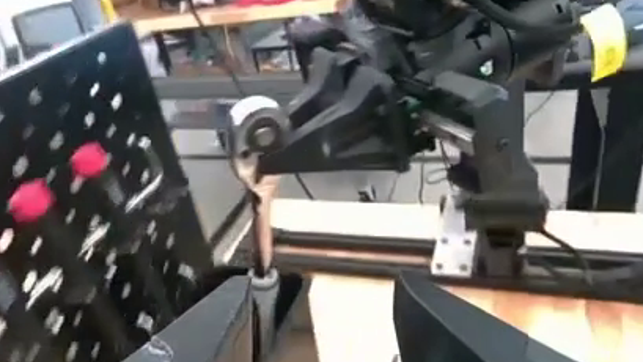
Where along the depth axis is the surface at (437,92), counting from the camera?
Options: 6.3 inches | 10.3 inches | 27.7 inches | 16.9 inches
=> 10.3 inches
Say whether the surface at (549,271) is located less than 60 inches from the camera that shot this.
Options: No | Yes
=> Yes
how much deeper in the frame is the surface at (191,74) than the surface at (282,351)
Options: 91.3 inches | 141.0 inches
=> 91.3 inches
Can you measure the surface at (637,112) to the surface at (282,351)?
Options: 39.2 inches | 19.7 inches
=> 39.2 inches
